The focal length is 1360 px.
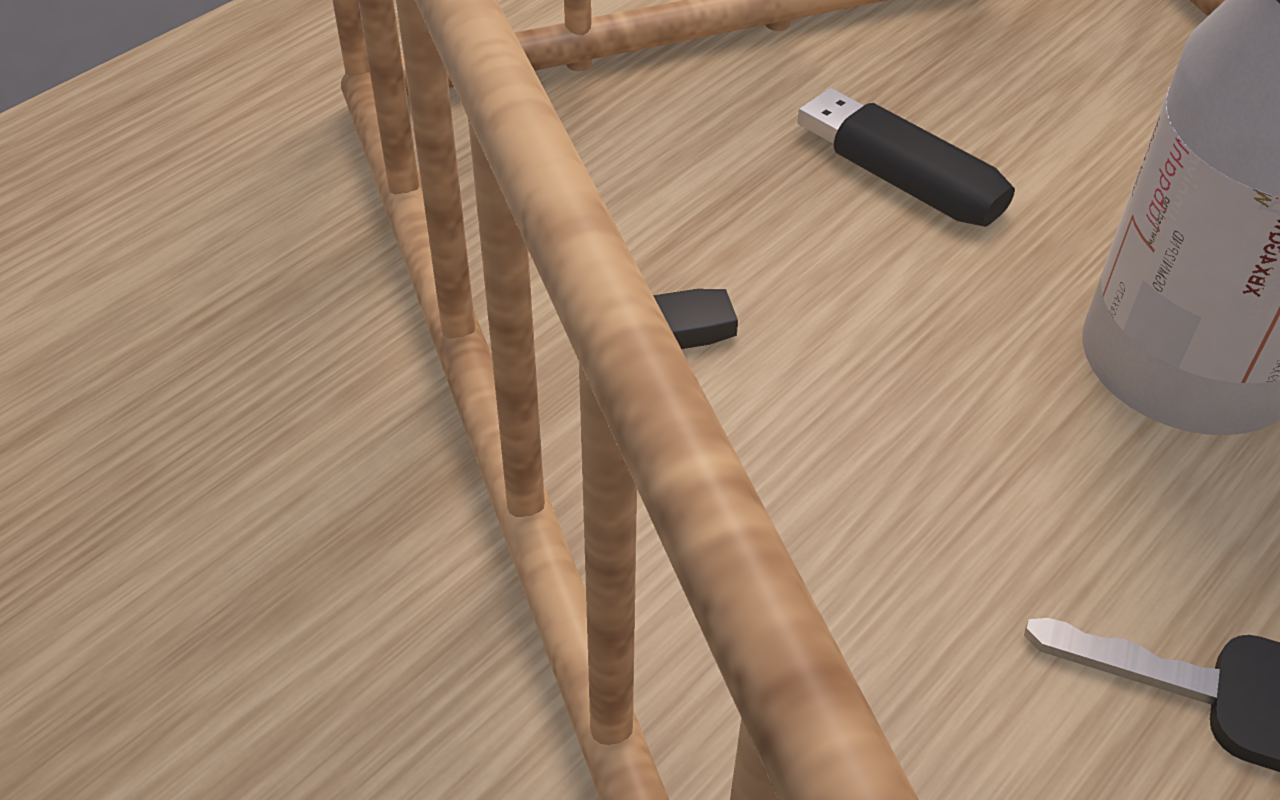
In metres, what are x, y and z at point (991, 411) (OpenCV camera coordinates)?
(0.069, 0.002, 0.266)

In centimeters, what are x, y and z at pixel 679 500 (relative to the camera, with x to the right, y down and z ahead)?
(0.4, 0.9, 12.1)

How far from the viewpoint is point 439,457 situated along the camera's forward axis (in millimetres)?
257

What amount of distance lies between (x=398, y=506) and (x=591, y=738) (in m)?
0.064

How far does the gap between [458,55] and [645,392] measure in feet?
0.200

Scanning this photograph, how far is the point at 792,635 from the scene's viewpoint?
111mm

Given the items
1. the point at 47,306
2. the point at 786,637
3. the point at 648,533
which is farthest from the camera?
the point at 47,306

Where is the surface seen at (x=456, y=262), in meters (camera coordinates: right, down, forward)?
(-0.033, -0.025, 0.248)

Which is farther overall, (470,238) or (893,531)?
(470,238)

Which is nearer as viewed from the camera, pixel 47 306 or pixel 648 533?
pixel 648 533

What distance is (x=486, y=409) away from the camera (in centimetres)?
25.0

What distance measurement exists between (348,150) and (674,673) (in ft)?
0.512

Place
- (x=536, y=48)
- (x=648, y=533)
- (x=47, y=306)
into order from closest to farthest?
(x=648, y=533) → (x=47, y=306) → (x=536, y=48)

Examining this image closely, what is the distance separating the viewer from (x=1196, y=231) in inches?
9.22

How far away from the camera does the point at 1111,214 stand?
30.5cm

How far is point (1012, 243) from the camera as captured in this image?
299 mm

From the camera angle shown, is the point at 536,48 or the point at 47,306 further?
the point at 536,48

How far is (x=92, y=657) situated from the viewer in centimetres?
22.7

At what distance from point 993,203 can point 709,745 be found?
0.141 m

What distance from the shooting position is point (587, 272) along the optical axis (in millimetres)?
139

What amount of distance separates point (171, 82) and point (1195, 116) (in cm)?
23.6

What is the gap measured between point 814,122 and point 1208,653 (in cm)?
14.9

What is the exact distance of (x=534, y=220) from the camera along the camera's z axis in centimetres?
14.7
